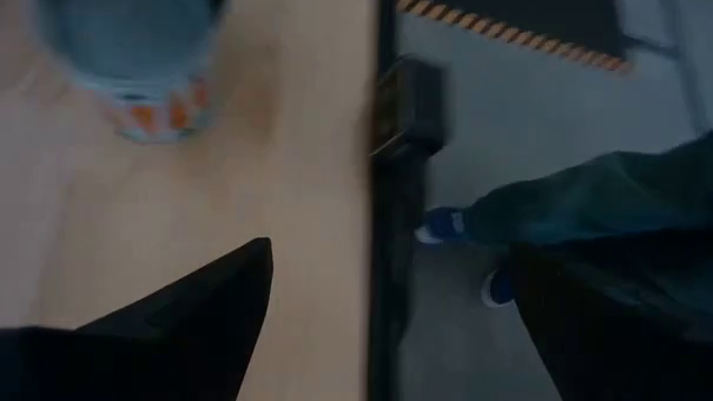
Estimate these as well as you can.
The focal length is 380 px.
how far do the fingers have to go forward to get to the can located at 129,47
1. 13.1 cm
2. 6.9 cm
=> 2. 6.9 cm
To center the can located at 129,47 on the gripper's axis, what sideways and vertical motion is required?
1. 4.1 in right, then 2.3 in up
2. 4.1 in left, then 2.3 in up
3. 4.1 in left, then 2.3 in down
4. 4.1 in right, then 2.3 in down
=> 2. 4.1 in left, then 2.3 in up
